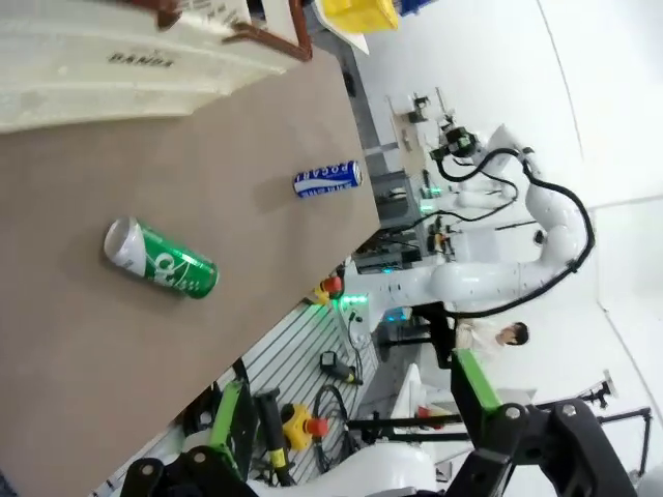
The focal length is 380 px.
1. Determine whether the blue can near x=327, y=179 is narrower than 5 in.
yes
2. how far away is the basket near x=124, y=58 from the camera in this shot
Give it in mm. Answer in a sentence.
The depth of the basket near x=124, y=58 is 237 mm.
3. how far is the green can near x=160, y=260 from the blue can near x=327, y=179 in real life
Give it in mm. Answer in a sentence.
Going straight from the blue can near x=327, y=179 to the green can near x=160, y=260 covers 423 mm.
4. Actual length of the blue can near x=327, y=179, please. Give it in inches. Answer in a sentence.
Judging from the image, the blue can near x=327, y=179 is about 5.5 in long.
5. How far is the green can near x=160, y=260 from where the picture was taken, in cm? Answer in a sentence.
Measured from the camera, the green can near x=160, y=260 is 36.0 cm away.
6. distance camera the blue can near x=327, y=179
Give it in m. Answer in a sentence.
The distance from the camera to the blue can near x=327, y=179 is 0.717 m.
